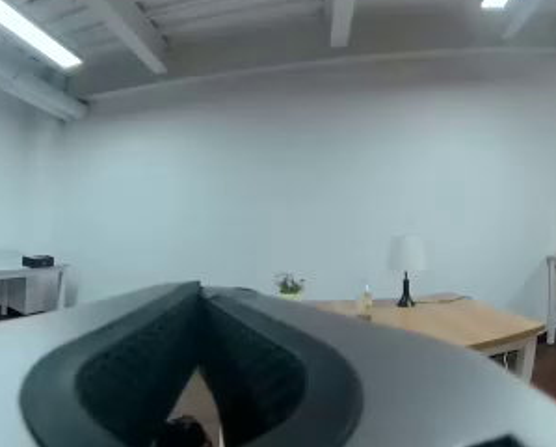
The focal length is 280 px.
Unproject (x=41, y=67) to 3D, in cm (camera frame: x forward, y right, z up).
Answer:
(212.7, -264.8, 166.8)

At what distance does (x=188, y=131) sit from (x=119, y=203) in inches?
38.35

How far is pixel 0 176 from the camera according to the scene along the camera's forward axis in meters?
2.044

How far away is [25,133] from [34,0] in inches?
76.48

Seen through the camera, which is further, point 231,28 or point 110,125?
point 110,125

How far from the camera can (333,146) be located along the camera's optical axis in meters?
2.194

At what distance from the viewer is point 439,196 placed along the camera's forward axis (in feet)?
6.923

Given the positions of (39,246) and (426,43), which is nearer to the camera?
(426,43)

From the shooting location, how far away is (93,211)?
8.008 ft

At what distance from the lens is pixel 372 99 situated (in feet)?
7.067

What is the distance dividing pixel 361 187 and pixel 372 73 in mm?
938

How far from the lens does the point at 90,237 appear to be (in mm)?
2446

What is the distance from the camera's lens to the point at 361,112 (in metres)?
2.163

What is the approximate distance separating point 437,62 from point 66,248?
394.2 cm

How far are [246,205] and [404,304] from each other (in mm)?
1314

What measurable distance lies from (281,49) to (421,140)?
52.73 inches

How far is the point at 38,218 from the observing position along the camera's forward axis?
7.710ft

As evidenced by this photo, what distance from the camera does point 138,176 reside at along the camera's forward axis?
7.824 ft

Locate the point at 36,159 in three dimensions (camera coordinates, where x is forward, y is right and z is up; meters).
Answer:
(2.304, -2.607, 0.568)

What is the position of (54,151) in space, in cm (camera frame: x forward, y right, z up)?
(244.1, -246.4, 68.8)

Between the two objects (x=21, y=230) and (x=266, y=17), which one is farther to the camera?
(x=21, y=230)
